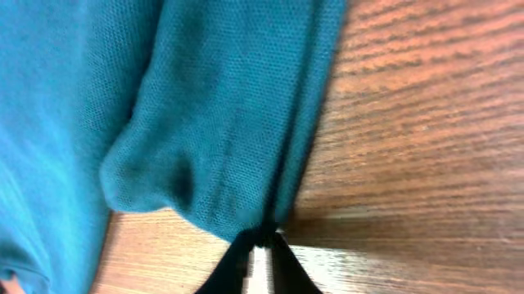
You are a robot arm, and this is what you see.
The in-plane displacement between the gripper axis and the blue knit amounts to 33 mm to the left and 51 mm up.
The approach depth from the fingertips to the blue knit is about 15 mm.
